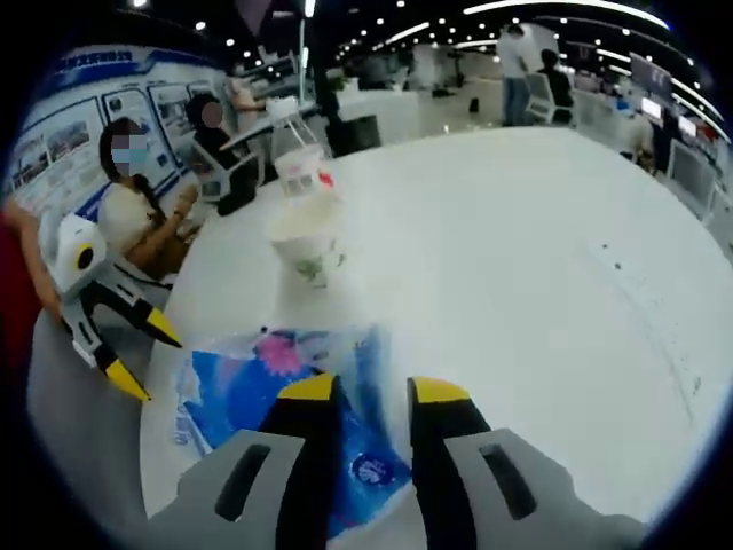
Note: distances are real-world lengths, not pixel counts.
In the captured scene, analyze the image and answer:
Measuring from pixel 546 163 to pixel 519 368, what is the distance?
435 mm

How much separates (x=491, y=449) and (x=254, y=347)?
14.6cm

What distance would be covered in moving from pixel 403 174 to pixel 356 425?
378 millimetres

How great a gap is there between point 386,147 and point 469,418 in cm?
57.5

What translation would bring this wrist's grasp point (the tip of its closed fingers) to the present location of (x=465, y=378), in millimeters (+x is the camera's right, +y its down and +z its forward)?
(55, 21, 22)

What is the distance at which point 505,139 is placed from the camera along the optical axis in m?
0.476

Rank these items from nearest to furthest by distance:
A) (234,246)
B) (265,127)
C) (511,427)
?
(511,427) → (234,246) → (265,127)

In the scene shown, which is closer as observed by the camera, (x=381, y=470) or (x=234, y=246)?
(x=381, y=470)

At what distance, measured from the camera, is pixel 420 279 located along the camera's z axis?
0.734ft

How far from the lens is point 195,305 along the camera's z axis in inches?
10.49

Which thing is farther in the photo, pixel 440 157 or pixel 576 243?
pixel 440 157

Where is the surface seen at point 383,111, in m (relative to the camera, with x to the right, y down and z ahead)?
(0.088, -1.212, 1.570)

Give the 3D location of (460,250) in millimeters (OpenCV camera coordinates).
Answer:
(92, -21, 239)

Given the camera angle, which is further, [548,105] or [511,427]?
[548,105]

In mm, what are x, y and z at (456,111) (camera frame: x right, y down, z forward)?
(1615, -3025, 3707)

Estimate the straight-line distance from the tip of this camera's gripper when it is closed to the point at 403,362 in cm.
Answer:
4.5

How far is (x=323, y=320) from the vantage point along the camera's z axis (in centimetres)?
21.2

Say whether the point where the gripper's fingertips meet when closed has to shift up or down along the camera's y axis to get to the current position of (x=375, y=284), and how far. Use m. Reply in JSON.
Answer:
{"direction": "up", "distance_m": 0.042}

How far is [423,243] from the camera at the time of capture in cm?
25.8

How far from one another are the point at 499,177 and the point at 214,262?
1.566 ft

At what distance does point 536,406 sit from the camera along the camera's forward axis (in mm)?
119

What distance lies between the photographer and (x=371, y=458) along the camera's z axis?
0.095 meters

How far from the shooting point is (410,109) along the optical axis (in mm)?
1566

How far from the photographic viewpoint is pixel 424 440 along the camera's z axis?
2.54 inches

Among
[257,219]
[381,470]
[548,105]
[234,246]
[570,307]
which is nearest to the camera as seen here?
[381,470]

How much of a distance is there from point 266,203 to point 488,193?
15.51 inches

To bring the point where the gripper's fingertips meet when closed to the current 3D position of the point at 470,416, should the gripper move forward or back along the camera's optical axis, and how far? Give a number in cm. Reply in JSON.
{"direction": "back", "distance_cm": 5.7}
